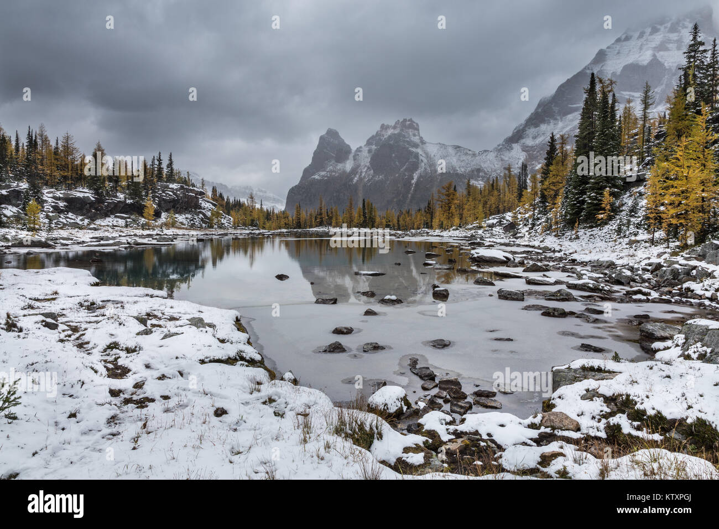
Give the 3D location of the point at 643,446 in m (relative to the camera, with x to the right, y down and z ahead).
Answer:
(4.87, 3.12, 5.53)

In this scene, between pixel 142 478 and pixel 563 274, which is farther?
pixel 563 274

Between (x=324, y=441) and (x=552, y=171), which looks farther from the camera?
(x=552, y=171)

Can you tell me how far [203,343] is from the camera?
10.8 m

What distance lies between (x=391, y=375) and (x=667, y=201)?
38.1 m

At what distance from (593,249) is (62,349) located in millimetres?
51542

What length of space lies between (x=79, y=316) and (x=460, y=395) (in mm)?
14993

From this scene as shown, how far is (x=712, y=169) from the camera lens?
101 feet

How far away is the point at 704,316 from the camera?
16078 mm

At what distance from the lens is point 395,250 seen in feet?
197

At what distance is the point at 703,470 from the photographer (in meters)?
4.28

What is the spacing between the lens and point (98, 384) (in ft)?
24.8

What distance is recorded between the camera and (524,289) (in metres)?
23.8

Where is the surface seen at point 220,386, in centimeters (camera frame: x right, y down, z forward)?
(-357, 313, 827)

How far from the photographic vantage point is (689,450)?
5352 mm

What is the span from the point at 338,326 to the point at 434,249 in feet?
149

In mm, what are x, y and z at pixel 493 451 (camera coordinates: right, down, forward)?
(2486, 3460, 5980)

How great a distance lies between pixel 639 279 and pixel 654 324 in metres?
14.8

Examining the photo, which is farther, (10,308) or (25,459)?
(10,308)

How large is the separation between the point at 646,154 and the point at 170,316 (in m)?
85.0

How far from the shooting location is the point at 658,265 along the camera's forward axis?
26812 millimetres

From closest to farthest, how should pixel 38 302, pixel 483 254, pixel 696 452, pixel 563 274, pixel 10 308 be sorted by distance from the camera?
pixel 696 452 → pixel 10 308 → pixel 38 302 → pixel 563 274 → pixel 483 254
